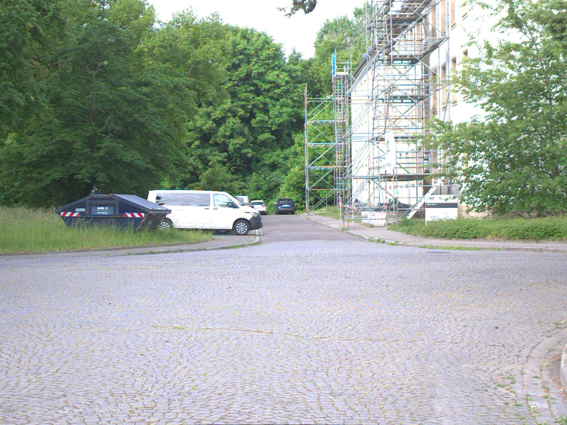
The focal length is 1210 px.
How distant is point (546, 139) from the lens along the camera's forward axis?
4703 cm

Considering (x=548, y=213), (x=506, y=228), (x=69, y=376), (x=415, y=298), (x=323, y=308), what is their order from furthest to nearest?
(x=548, y=213)
(x=506, y=228)
(x=415, y=298)
(x=323, y=308)
(x=69, y=376)

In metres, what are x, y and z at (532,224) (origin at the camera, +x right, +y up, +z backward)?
(7.83, -0.38, -38.23)

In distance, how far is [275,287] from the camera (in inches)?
789

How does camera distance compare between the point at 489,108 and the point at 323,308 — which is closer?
the point at 323,308

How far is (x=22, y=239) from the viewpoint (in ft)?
118

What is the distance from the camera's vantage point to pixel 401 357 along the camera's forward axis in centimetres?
1142

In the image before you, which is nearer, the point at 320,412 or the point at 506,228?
the point at 320,412

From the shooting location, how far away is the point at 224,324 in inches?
557

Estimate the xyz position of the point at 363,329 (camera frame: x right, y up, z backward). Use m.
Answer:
(0.90, -1.32, -13.79)

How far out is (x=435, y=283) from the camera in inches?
816

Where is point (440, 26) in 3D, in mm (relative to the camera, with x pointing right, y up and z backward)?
(8117, 9598, -63010)

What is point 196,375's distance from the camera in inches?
411

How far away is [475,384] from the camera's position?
10.0m

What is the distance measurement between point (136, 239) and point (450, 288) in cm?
1980

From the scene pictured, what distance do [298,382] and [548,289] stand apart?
427 inches

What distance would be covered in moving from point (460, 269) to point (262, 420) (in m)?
16.7

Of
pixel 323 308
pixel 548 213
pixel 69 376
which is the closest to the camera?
pixel 69 376

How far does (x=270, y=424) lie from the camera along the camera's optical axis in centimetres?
822

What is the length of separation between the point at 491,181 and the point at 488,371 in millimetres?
32529

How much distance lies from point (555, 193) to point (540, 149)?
5.31 ft

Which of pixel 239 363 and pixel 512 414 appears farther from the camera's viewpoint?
pixel 239 363

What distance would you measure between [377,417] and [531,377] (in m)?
2.53
